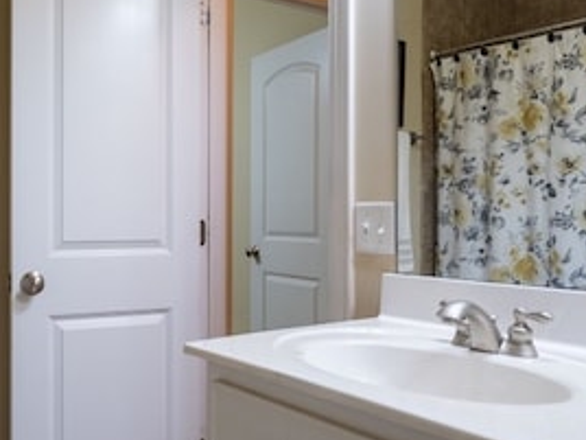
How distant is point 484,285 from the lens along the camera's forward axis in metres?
1.27

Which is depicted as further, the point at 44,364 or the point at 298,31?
the point at 298,31

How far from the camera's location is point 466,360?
107 cm

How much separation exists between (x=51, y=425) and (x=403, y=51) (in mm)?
1335

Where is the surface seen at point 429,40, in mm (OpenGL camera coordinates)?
(277, 378, -1367)

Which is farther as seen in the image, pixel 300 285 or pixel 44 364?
pixel 300 285

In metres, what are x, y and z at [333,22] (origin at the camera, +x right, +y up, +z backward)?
(0.09, 0.47, -1.50)

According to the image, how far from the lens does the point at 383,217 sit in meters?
1.42

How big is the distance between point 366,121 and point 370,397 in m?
0.82

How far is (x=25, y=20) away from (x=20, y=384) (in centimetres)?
100

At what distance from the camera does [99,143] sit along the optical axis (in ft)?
5.67

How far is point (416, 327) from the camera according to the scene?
130cm

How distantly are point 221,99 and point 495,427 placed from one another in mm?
1525

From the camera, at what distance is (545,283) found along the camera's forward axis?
1.20m

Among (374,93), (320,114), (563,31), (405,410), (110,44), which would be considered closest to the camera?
(405,410)

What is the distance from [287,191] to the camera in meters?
2.76

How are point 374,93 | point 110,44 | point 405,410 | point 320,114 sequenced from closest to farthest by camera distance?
point 405,410
point 374,93
point 110,44
point 320,114

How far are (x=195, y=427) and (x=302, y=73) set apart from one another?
1.55 m

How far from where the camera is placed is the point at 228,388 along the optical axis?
3.30ft

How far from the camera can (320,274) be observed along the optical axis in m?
2.52

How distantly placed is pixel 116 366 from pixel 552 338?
116 cm

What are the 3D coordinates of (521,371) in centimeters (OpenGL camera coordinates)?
(34, -23, -101)
